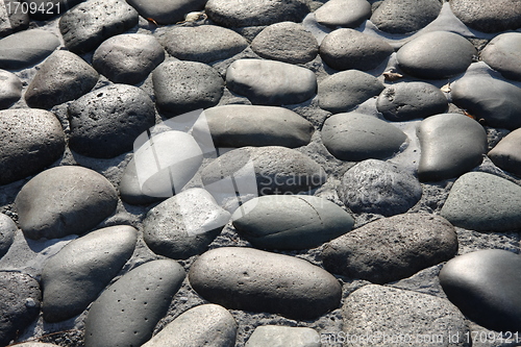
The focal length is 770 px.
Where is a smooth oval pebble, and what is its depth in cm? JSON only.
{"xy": [264, 282], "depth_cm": 98.6}
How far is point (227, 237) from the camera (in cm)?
105.7
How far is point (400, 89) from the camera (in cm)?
123.9
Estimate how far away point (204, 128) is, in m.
1.186
